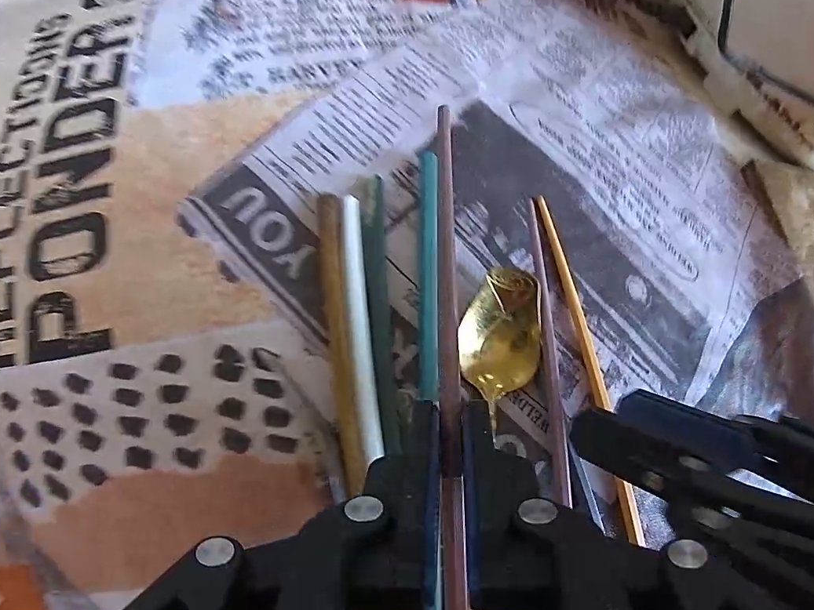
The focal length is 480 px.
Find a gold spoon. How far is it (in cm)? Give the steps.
Position in the image: (498, 332)
Opposite edges: (499, 266), (499, 400)
Span in the image = 400 - 266 = 134 px
Real span ≈ 5.1 cm
Depth = focal length * real span / span in the image = 480 * 5.1 / 134 = 18.3 cm
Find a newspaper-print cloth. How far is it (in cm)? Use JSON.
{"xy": [58, 205], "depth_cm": 15.0}
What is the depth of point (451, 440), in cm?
11.2
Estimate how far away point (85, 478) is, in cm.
12.3
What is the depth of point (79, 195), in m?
0.155
